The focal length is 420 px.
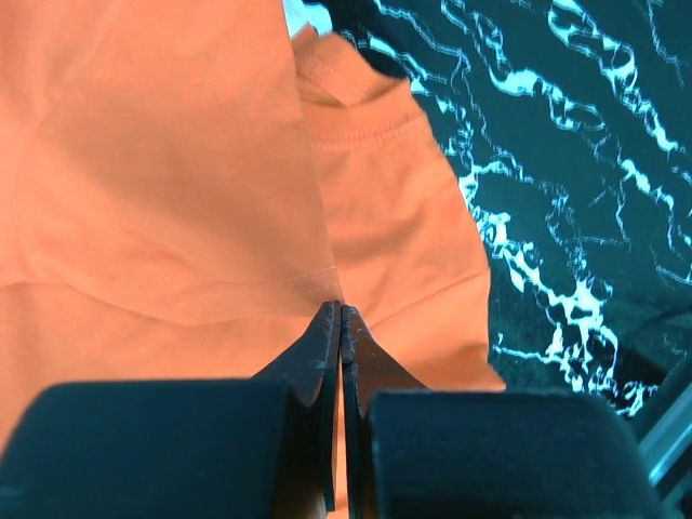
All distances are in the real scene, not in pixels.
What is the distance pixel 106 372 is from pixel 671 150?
0.393 m

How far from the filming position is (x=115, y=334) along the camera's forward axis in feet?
0.755

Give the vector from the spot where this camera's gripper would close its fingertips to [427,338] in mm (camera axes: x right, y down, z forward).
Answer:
(50, 27, 107)

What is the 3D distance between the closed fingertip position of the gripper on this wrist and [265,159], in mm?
93

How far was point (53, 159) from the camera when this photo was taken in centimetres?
21.0

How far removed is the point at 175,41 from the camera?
0.674 ft

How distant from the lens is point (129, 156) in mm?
209

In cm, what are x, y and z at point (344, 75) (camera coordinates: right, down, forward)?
(-0.2, -10.5, 23.4)

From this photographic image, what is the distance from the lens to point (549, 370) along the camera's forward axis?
28.7 cm

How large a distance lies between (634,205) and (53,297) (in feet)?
1.215

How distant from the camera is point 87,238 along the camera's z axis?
0.728 ft

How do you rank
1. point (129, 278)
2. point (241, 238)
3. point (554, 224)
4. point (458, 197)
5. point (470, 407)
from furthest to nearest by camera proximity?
point (554, 224) → point (458, 197) → point (129, 278) → point (241, 238) → point (470, 407)

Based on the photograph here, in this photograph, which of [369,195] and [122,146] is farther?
[369,195]

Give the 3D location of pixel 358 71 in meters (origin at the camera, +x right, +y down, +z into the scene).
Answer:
(0.006, -0.108, 0.237)

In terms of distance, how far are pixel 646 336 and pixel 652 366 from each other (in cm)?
2.3

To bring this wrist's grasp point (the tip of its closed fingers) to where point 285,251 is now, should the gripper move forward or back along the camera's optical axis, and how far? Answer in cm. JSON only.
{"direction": "forward", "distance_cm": 4.0}

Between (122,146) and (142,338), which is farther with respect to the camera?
(142,338)

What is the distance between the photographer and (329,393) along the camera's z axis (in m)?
0.077

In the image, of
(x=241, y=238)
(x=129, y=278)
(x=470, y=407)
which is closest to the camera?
(x=470, y=407)

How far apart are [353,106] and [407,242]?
84 millimetres

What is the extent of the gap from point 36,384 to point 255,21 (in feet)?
0.733

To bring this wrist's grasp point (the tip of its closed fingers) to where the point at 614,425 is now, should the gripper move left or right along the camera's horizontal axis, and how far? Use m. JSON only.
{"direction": "right", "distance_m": 0.023}

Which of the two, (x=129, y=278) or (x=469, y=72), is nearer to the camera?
(x=129, y=278)

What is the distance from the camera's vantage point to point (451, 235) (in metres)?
0.253

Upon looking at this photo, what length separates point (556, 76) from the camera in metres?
0.274

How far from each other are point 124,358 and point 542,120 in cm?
29.3

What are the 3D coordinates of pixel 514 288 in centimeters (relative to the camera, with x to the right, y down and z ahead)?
(11.0, 1.6, 27.8)
